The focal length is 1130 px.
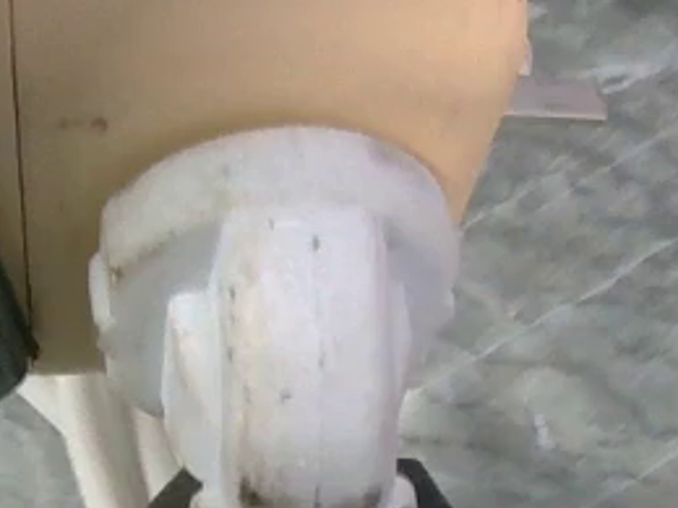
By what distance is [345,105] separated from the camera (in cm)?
9.3

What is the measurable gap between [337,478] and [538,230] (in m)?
0.140

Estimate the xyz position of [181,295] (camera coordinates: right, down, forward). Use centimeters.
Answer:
(-1.3, 0.3, 9.2)

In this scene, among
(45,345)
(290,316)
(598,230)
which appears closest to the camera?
(290,316)

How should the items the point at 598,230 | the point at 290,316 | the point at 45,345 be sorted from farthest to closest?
the point at 598,230 → the point at 45,345 → the point at 290,316

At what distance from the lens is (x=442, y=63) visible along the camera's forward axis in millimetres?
93

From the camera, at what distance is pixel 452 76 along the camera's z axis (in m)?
0.093

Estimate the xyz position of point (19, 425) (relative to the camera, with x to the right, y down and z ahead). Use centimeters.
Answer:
(-6.3, 3.4, 22.1)

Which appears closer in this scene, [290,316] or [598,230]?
[290,316]

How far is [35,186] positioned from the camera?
9.4 cm

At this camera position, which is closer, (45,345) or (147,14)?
(147,14)

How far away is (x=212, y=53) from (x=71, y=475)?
0.146 meters

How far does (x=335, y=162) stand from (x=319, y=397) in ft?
0.062

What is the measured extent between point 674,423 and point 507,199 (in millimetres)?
54

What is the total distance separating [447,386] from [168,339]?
0.126 m

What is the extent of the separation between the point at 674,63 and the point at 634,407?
70 mm

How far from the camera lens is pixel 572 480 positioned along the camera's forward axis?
205 millimetres

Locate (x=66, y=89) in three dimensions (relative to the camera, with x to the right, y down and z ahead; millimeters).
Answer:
(-21, -13, 89)

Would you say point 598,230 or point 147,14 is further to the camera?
point 598,230

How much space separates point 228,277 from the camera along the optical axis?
3.51 inches

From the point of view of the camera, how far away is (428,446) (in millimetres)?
211

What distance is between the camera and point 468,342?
0.216 metres

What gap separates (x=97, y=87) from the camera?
9.0 cm
